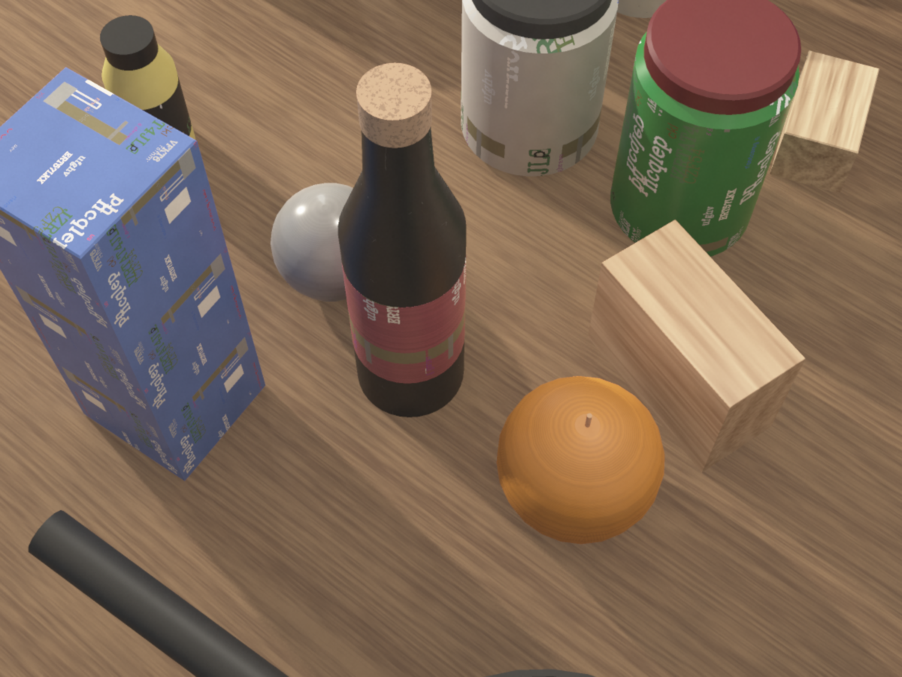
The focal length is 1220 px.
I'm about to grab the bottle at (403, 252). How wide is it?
about 0.058 m
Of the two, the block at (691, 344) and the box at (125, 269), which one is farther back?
the block
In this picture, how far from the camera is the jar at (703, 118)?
about 0.615 m
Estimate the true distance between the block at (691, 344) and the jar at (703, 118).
about 0.115 m
